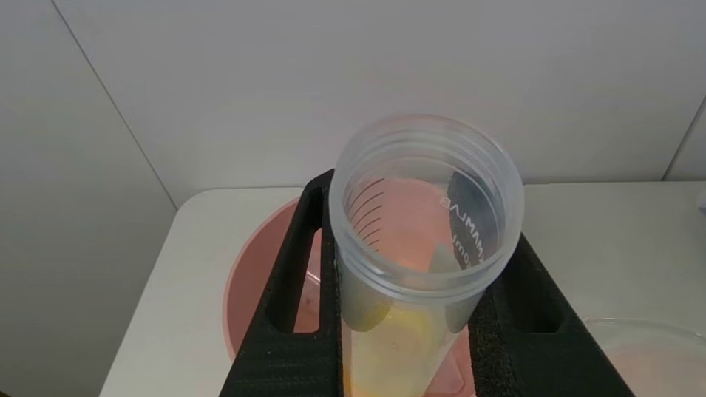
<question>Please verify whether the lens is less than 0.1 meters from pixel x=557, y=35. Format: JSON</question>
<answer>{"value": false}</answer>
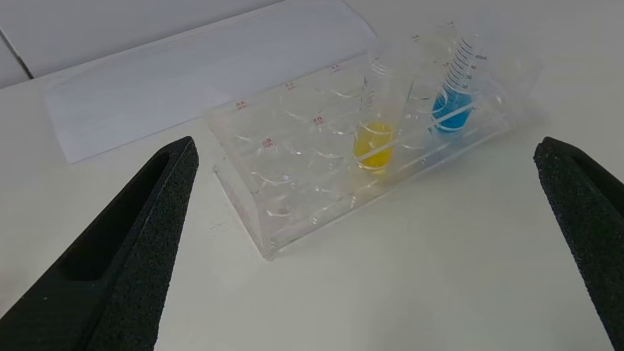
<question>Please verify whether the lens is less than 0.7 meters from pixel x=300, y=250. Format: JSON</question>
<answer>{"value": true}</answer>
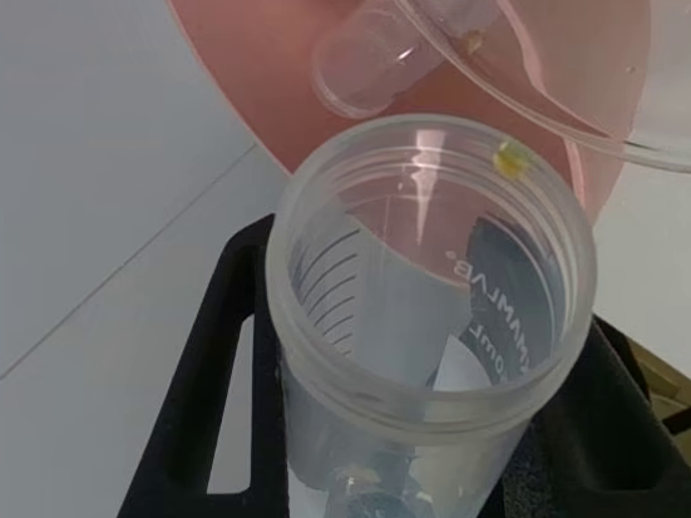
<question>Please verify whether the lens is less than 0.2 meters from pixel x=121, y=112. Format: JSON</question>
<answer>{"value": false}</answer>
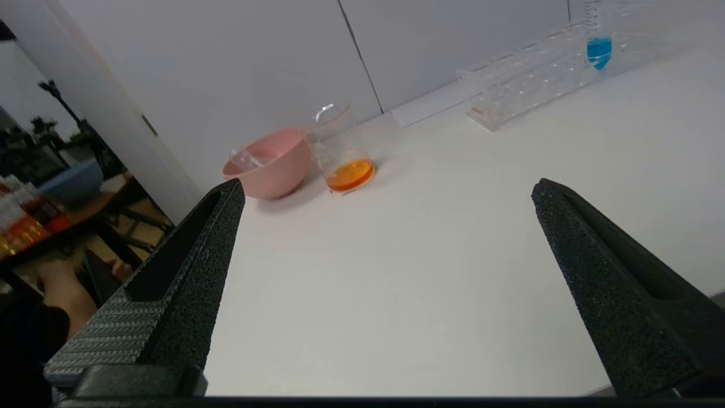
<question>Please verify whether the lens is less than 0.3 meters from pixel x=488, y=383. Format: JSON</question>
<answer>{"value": true}</answer>
